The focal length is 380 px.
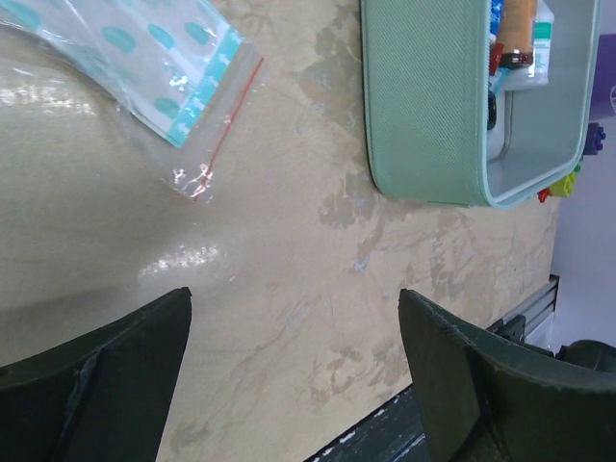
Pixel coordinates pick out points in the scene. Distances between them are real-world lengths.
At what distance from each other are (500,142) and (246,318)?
1.145ft

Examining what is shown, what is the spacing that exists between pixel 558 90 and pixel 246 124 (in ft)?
1.16

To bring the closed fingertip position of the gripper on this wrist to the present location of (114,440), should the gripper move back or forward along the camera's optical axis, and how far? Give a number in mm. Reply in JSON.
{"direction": "back", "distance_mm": 59}

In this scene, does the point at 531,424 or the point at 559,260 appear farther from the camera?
the point at 559,260

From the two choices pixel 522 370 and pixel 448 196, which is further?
pixel 448 196

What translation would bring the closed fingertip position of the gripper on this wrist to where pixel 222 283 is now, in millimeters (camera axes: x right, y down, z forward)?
(-42, 3, 57)

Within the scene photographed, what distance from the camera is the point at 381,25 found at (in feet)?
0.78

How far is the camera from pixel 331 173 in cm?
25.2

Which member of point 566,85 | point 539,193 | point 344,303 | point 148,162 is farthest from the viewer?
point 539,193

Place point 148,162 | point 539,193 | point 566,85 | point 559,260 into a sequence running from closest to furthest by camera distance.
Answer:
point 148,162
point 566,85
point 539,193
point 559,260

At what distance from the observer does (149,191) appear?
0.562 ft

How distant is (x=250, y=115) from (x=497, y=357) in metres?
0.17

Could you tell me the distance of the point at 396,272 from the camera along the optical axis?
0.33 meters

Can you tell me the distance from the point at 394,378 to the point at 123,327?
30.0cm

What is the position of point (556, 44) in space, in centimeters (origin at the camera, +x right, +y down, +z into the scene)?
(24.2, -18.9, 37.1)

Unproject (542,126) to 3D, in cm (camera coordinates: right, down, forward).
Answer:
(24.2, -11.4, 39.3)

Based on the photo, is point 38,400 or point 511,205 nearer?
point 38,400

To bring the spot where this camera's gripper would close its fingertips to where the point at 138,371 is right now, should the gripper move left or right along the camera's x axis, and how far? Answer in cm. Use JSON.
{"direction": "left", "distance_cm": 4.0}

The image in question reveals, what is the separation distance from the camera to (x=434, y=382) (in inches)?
4.20

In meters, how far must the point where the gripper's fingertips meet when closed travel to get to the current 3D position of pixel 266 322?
0.09

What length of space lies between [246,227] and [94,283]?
8.0 centimetres

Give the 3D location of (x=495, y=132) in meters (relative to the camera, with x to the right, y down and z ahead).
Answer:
(0.197, -0.111, 0.405)

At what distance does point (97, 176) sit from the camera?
15.5cm

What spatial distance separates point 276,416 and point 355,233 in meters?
0.14

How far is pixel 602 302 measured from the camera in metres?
0.66

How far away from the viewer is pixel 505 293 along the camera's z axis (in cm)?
53.5

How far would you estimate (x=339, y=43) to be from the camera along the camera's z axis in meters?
0.24
